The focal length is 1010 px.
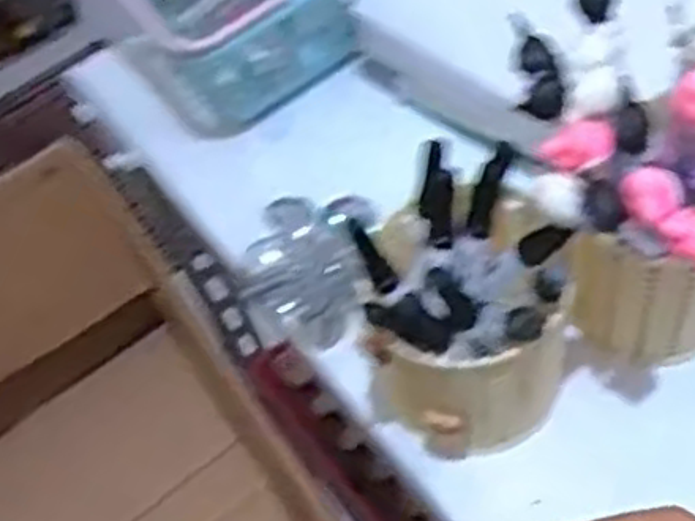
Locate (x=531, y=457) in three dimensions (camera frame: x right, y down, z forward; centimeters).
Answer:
(8.6, 9.1, 46.0)

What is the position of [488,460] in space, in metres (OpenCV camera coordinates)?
(0.066, 0.093, 0.463)

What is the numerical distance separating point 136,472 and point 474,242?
673 millimetres

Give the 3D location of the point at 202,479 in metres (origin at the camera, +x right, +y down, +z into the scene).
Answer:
(-0.118, 0.184, 0.866)

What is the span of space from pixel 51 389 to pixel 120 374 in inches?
3.03

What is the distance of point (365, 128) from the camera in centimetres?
57.4

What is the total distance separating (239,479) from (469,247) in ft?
1.657

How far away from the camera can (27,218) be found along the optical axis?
0.779 m

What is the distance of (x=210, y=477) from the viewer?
86.4 centimetres

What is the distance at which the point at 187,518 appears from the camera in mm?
847

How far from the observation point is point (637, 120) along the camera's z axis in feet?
1.139

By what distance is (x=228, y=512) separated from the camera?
84.5 centimetres

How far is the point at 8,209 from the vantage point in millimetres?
770

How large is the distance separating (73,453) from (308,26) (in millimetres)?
570

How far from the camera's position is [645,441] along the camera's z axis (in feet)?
1.489

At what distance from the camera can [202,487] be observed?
863 mm
